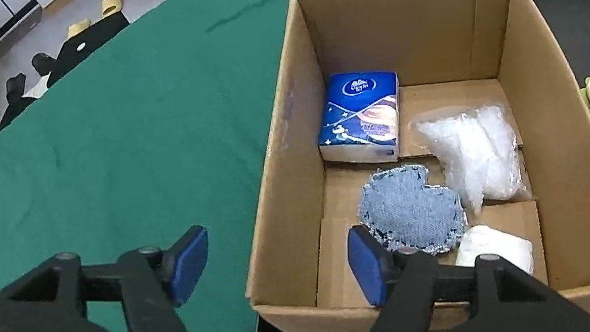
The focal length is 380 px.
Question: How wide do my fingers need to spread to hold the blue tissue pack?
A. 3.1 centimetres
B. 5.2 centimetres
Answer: B

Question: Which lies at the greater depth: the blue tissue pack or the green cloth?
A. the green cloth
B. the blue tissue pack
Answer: A

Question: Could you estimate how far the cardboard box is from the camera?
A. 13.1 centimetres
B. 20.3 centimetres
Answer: A

